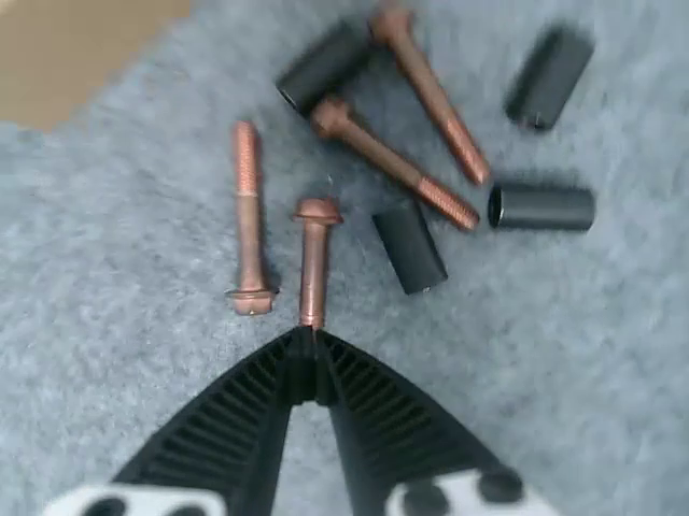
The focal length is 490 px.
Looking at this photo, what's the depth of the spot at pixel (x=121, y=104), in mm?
151 millimetres from the camera.
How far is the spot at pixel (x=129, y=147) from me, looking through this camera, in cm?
Somewhere near 15.4 centimetres.
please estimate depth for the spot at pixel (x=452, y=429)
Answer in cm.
8.9 centimetres or so.
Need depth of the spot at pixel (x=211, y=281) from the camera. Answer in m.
Roughly 0.168 metres from the viewpoint.
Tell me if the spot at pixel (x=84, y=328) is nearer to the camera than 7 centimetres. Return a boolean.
False
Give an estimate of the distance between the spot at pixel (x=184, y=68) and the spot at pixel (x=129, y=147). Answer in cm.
It's about 3.0 centimetres.
